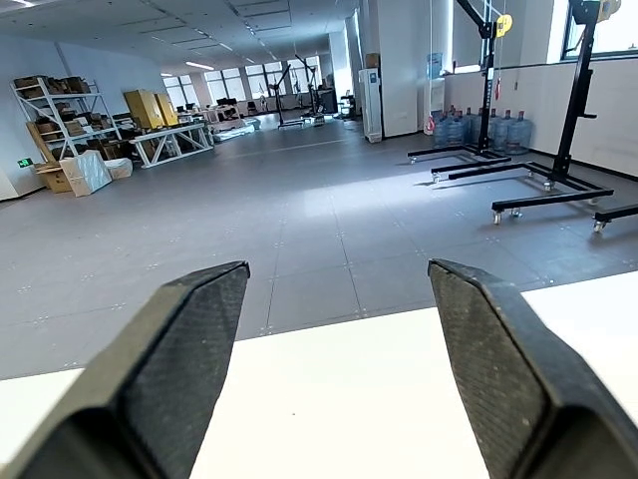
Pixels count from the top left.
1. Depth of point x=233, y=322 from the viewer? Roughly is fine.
around 0.09 meters
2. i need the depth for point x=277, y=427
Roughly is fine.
around 0.33 meters
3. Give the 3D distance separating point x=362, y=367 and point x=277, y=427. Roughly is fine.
around 0.12 meters
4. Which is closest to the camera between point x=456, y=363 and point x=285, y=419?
point x=456, y=363
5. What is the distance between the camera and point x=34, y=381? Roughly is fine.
around 0.44 meters
